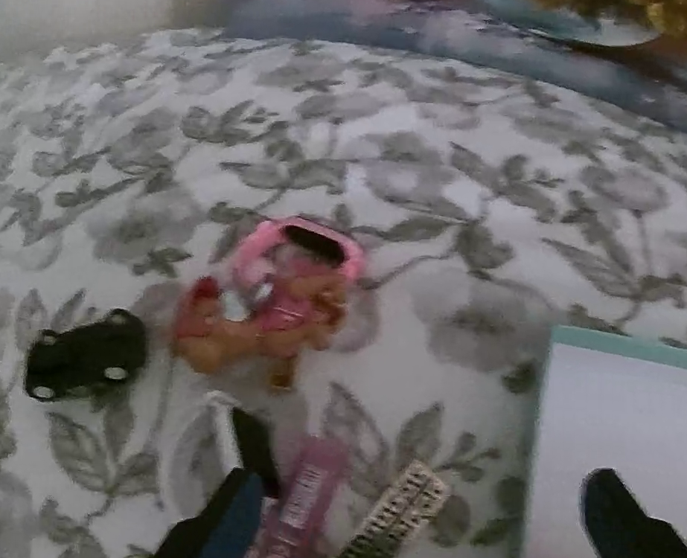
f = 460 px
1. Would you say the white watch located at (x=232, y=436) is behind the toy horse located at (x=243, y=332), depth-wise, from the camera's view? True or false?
False
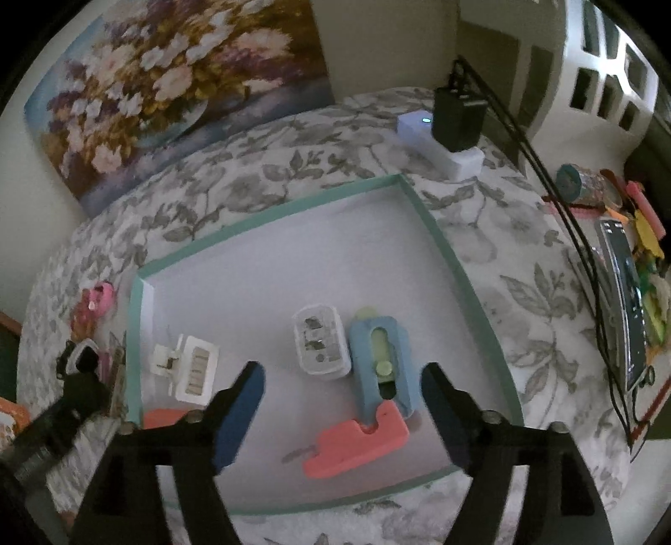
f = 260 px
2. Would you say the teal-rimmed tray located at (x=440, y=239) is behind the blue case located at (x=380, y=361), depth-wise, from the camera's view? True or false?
True
